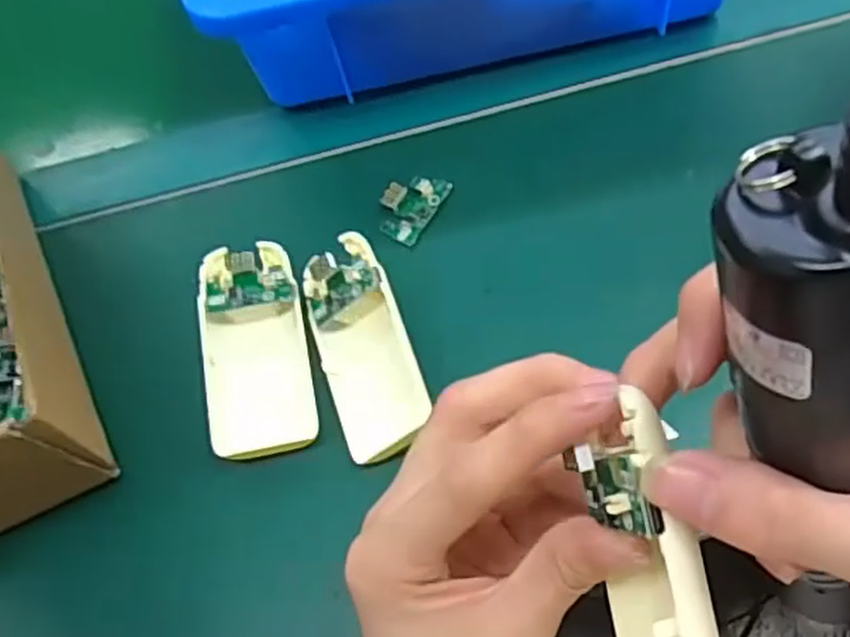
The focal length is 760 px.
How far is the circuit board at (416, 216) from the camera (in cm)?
38.2
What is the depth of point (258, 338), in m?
0.34
